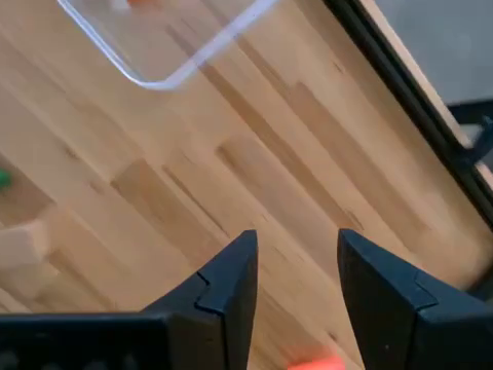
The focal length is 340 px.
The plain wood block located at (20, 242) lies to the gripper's left.
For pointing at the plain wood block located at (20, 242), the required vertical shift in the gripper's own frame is down.
